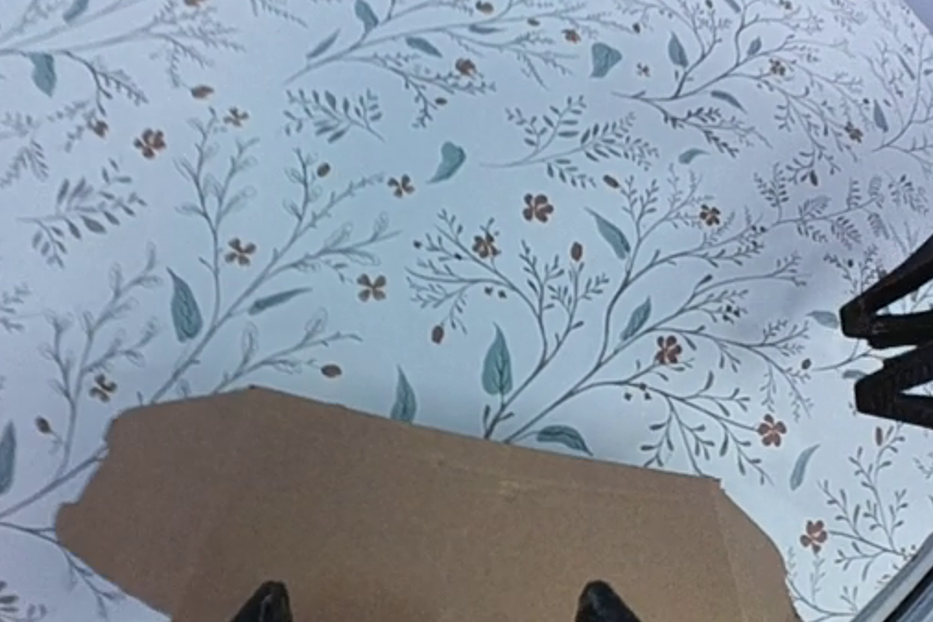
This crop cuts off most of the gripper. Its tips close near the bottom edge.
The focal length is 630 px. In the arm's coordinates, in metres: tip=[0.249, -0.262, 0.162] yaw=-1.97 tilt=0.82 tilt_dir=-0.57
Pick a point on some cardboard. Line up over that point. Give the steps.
Cardboard: at (436, 554)
Spot straight below the gripper: (388, 580)
Offset right in the image ≈ 0.015 m
Offset up in the image ≈ 0.006 m
Image right, in the arm's axes = (cos(yaw), sin(yaw)) = (cos(-1.97), sin(-1.97)) = (-0.389, -0.921)
Image up, in the arm's axes = (-sin(yaw), cos(yaw)) = (0.921, -0.389)
Move = offset right × image right + offset up × image up = 0.015 × (-0.389, -0.921) + 0.006 × (0.921, -0.389) = (0.000, -0.016) m
New position = tip + move = (0.249, -0.262) + (0.000, -0.016) = (0.249, -0.278) m
Length of the move = √(0.000² + (-0.016)²) = 0.016 m
Already lined up (within 0.02 m)? 0.016 < 0.02, so yes
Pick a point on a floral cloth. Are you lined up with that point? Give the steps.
Floral cloth: at (531, 152)
Spot straight below the gripper: (388, 580)
Offset right in the image ≈ 0.081 m
Offset up in the image ≈ 0.202 m
Image right, in the arm's axes = (cos(yaw), sin(yaw)) = (cos(-1.97), sin(-1.97)) = (-0.389, -0.921)
Image up, in the arm's axes = (-sin(yaw), cos(yaw)) = (0.921, -0.389)
Move = offset right × image right + offset up × image up = 0.081 × (-0.389, -0.921) + 0.202 × (0.921, -0.389) = (0.155, -0.153) m
New position = tip + move = (0.249, -0.262) + (0.155, -0.153) = (0.404, -0.415) m
Length of the move = √(0.155² + (-0.153)²) = 0.218 m
Lined up (within 0.02 m)? 0.218 ≥ 0.02, so no
